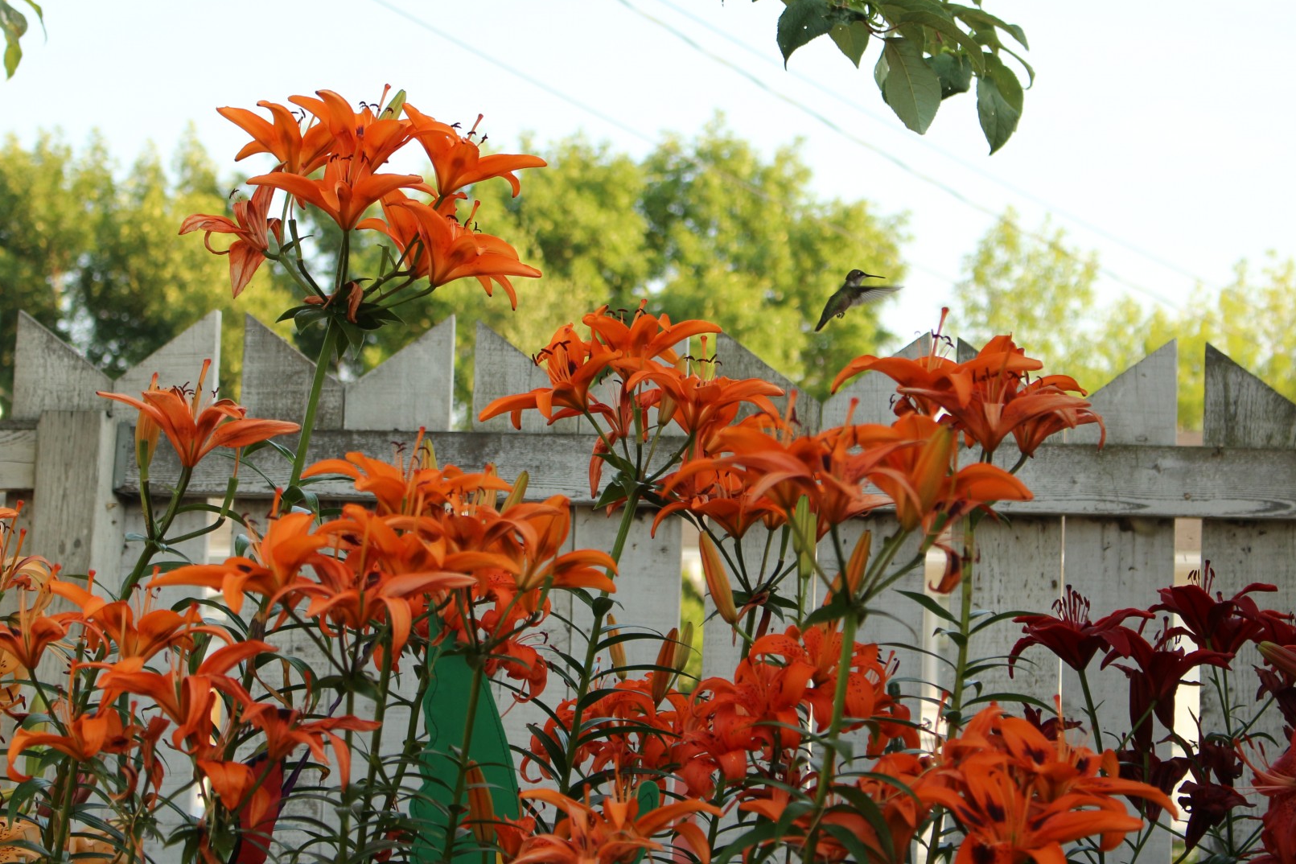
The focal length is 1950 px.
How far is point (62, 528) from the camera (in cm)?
221.6
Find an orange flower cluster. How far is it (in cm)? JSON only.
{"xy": [415, 565], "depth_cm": 109.9}
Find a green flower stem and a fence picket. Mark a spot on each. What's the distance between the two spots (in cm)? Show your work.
Green flower stem: at (313, 405), depth ≈ 130.8 cm
Fence picket: at (407, 387), depth ≈ 222.8 cm
Difference across the image ≈ 9.7 cm
Depth difference = 222.8 − 130.8 = 92.0 cm
Distance = √(difference across the image² + depth difference²) = √(9.7² + 92.0²) = 92.5 cm
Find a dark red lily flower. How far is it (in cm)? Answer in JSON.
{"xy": [1070, 631], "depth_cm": 140.4}
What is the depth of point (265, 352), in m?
2.233
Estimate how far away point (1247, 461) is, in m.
2.144
